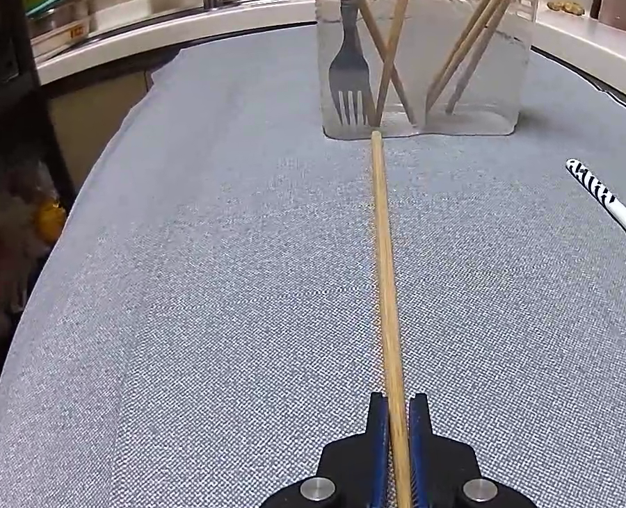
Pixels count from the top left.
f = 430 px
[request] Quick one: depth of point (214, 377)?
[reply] 141mm
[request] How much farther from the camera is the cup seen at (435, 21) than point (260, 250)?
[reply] 37mm
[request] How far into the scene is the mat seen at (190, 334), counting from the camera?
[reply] 158mm
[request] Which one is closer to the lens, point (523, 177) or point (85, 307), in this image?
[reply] point (85, 307)
